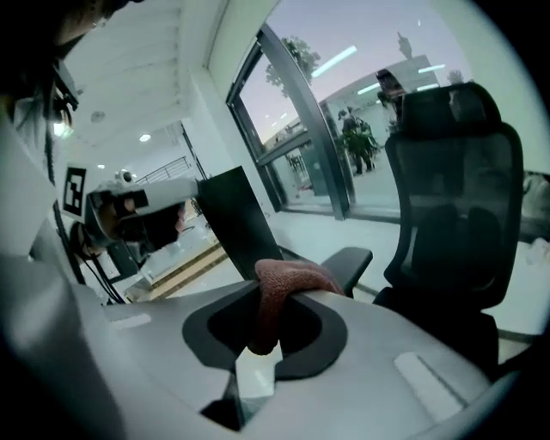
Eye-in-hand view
**Question:** For this image, determine the depth of the point at <223, 184>. (in inches)
**Answer:** 34.7 in.

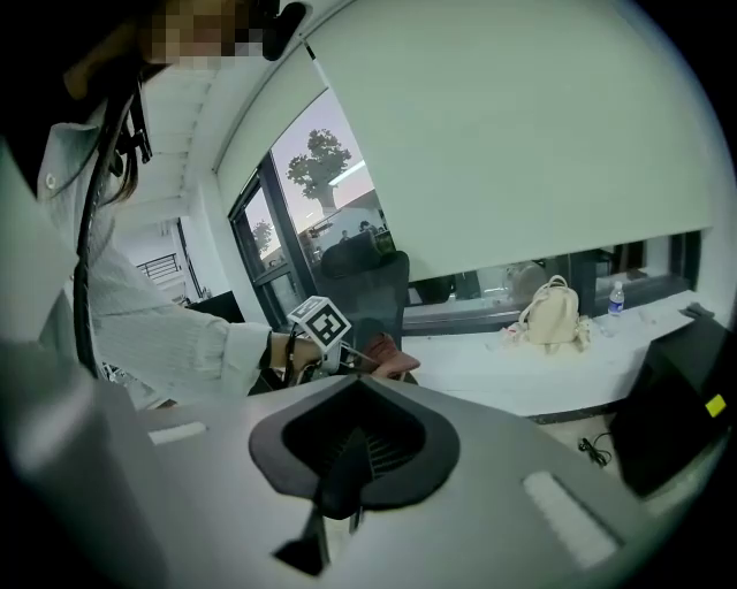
**Question:** For this image, determine the depth of the point at <494, 327>. (in inches)
**Answer:** 30.2 in.

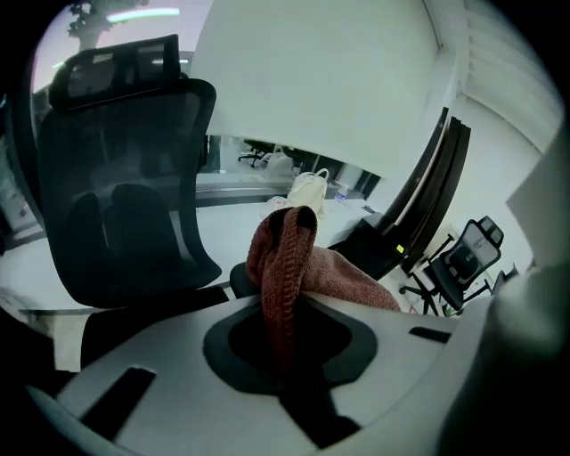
**Question:** For this image, determine the depth of the point at <371, 202>. (in inches)
**Answer:** 60.9 in.

